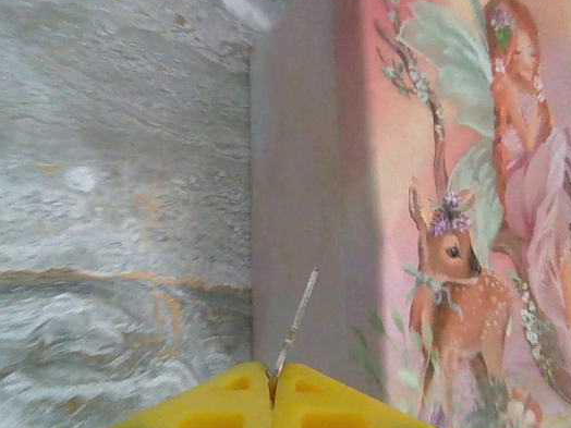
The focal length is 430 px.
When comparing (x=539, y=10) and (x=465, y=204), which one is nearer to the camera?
(x=465, y=204)

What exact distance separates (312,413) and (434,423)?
0.067 metres

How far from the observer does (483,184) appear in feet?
0.473

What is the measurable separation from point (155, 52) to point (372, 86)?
0.347 ft

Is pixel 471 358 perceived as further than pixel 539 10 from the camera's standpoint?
No

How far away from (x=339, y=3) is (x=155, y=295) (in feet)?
0.413

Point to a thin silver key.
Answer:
[296,318]

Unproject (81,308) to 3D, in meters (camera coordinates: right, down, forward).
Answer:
(-0.077, 0.036, 0.156)

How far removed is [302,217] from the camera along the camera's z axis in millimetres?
153

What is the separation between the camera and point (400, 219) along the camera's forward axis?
0.124m

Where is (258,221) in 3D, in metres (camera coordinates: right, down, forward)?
(-0.012, 0.003, 0.187)

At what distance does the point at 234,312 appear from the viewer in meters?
0.185

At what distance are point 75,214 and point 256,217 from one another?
74mm

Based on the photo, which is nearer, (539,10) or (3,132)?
(3,132)

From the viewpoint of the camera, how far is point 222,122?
19.6cm

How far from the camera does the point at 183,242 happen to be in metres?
0.178

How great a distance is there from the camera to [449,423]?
0.122 metres

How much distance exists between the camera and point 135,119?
176mm
